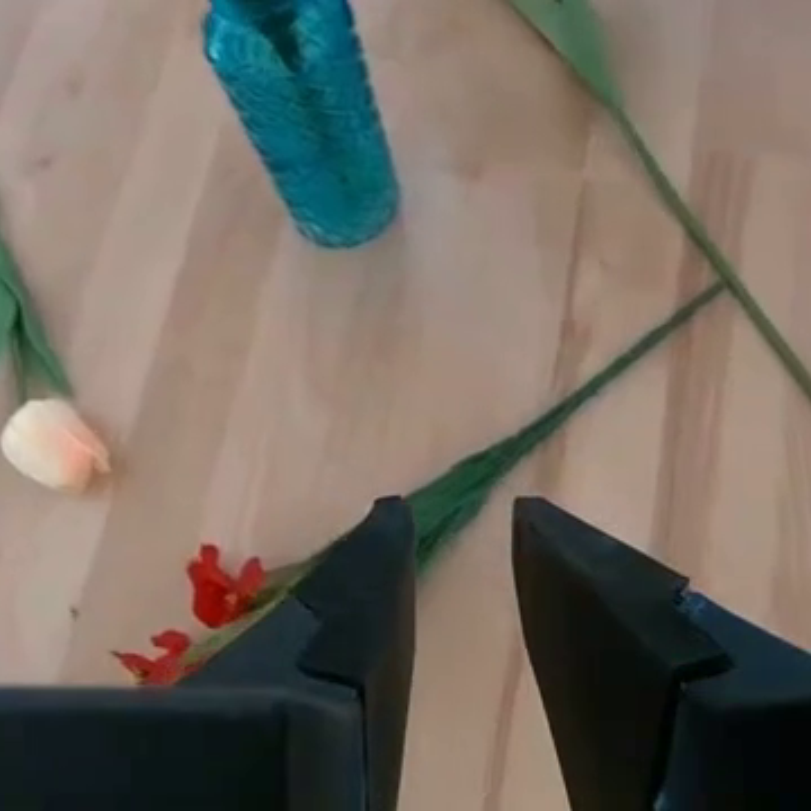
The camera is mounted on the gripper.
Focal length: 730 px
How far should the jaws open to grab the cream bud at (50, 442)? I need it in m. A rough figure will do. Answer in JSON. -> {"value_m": 0.05}
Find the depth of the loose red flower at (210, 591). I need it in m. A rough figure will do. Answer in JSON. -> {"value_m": 0.30}
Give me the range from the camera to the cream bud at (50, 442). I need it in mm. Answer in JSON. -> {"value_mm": 319}
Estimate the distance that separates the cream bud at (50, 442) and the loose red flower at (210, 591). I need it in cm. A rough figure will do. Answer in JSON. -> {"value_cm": 10}
